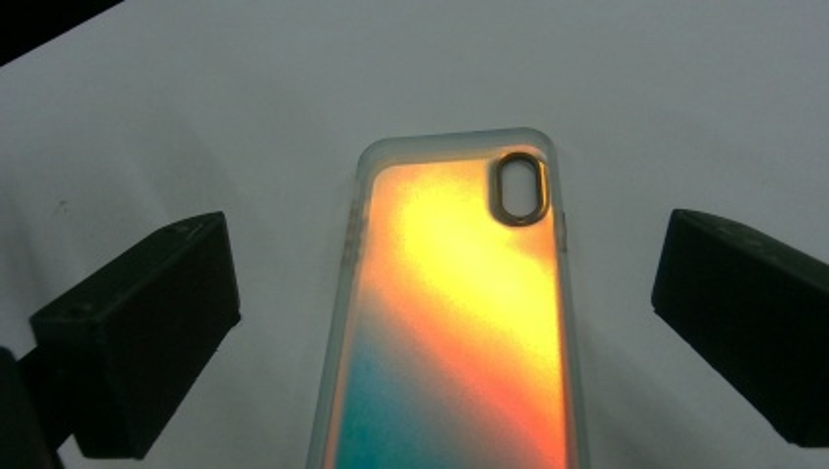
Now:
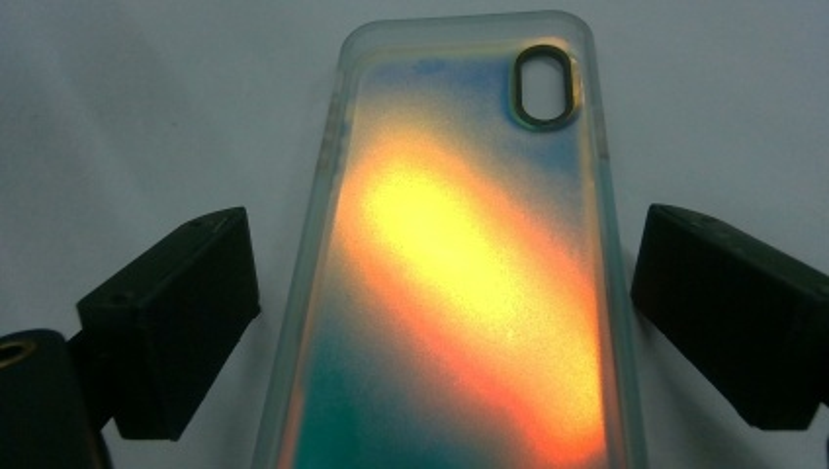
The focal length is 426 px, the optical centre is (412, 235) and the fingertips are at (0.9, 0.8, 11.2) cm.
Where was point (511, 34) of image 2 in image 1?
[492, 145]
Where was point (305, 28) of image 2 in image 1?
[330, 141]
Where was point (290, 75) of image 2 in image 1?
[318, 181]
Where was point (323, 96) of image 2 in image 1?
[344, 201]
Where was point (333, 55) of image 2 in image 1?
[352, 166]
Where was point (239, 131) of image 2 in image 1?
[279, 229]
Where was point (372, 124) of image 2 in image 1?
[384, 220]
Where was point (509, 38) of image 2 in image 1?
[490, 147]
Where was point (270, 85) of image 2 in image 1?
[303, 189]
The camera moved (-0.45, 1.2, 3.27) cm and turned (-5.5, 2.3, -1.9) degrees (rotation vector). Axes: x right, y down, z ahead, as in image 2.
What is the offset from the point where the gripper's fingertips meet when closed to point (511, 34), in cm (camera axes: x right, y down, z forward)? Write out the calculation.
Match in image 1: (492, 145)
Lens distortion: small
Without the rotation = (492, 145) rotated by (5.5, -2.3, 1.9) degrees = (480, 105)
Shift in y = 105 - 34 = 71 px
Pixels from centre = 105 - 235 = -130 px
Depth = (focal length · move down - pixels from centre · move ahead) / shift = (426 · 1.2 - (-130) · 3.27) / 71 = (511.2 - (-425.1)) / 71 = 936.3 / 71 = 13.2 cm
Right of the camera = (x - centre x) · depth / focal length = (511 - 412) · 13.2 / 426 = 3.1 cm
Down from the camera = (y - centre y) · depth / focal length = (34 - 235) · 13.2 / 426 = -6.2 cm
From the fingertips = (right, down, depth) - fingertips = (3.1, -6.2, 13.2) - (0.9, 0.8, 11.2) = (2.2, -7.0, 2.0) cm
Between the fingers? no
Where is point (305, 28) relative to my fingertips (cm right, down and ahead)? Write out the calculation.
Match in image 1: (330, 141)
Lens distortion: small
Without the rotation = (330, 141) rotated by (5.5, -2.3, 1.9) degrees = (314, 93)
Shift in y = 93 - 28 = 65 px
Pixels from centre = 93 - 235 = -142 px
Depth = (focal length · move down - pixels from centre · move ahead) / shift = (426 · 1.2 - (-142) · 3.27) / 65 = (511.2 - (-464.34)) / 65 = 975.54 / 65 = 15.0 cm
Right of the camera = (x - centre x) · depth / focal length = (305 - 412) · 15.0 / 426 = -3.8 cm
Down from the camera = (y - centre y) · depth / focal length = (28 - 235) · 15.0 / 426 = -7.3 cm
From the fingertips = (right, down, depth) - fingertips = (-3.8, -7.3, 15.0) - (0.9, 0.8, 11.2) = (-4.7, -8.1, 3.8) cm
Between the fingers? no
